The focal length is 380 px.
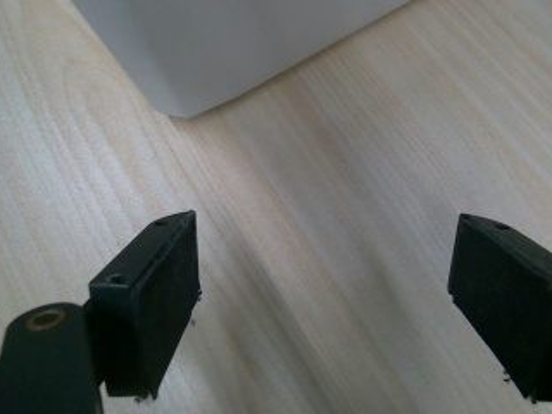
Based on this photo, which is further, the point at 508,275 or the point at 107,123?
the point at 107,123

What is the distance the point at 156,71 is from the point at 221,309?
0.075 meters

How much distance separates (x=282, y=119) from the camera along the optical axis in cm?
13.8

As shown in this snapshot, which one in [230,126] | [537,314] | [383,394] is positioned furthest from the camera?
[230,126]

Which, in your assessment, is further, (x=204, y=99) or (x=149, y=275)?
(x=204, y=99)

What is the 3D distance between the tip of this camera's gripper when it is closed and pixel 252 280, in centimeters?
3.0

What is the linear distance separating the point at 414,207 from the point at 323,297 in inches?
1.77

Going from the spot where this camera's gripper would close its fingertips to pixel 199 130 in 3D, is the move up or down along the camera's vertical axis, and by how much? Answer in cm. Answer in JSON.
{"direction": "up", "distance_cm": 3.4}

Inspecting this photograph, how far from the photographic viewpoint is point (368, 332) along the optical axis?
12.2 cm

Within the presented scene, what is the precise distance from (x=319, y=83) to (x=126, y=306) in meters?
0.109

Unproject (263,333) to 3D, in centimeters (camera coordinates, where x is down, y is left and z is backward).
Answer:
(4.1, 0.4, -12.2)

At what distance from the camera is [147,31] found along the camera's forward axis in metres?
0.089

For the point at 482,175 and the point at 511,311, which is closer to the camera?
the point at 511,311

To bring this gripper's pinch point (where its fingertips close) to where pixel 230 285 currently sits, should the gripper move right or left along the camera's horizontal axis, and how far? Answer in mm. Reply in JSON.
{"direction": "left", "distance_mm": 27}

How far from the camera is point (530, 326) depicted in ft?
0.226

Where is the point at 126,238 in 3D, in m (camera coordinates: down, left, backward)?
(0.011, 0.051, -0.129)

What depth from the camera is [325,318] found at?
123 millimetres

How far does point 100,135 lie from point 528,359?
142mm

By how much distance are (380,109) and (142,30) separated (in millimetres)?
87

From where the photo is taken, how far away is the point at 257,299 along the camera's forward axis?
0.124 metres

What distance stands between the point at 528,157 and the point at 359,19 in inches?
3.15

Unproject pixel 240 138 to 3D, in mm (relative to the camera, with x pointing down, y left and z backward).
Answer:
(-25, 13, -137)

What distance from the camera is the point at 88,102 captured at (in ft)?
0.461

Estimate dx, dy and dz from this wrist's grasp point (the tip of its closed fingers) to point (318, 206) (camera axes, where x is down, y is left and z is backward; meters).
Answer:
(-0.007, -0.003, -0.019)

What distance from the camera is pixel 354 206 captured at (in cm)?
13.1

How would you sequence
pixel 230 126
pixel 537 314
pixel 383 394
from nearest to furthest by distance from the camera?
pixel 537 314
pixel 383 394
pixel 230 126

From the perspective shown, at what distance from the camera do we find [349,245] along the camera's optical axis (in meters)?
0.128
